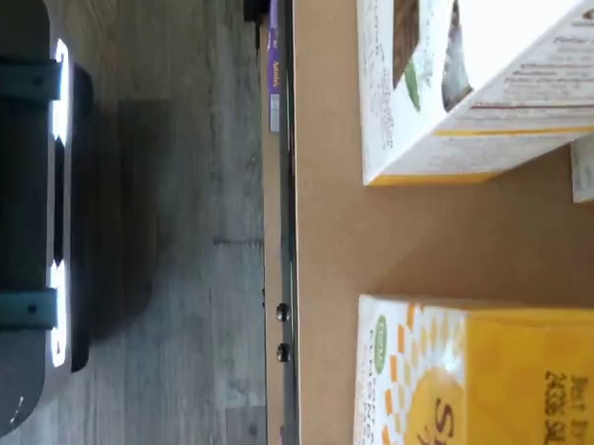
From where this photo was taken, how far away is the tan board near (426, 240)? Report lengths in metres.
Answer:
0.255 m
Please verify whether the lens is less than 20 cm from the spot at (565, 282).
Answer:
No
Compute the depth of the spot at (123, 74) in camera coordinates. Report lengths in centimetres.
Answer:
99.3 cm
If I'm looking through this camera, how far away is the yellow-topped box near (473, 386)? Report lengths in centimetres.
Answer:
11.8 cm
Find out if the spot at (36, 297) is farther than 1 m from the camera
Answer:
No
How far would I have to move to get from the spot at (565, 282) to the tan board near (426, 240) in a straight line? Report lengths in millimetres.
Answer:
64 mm
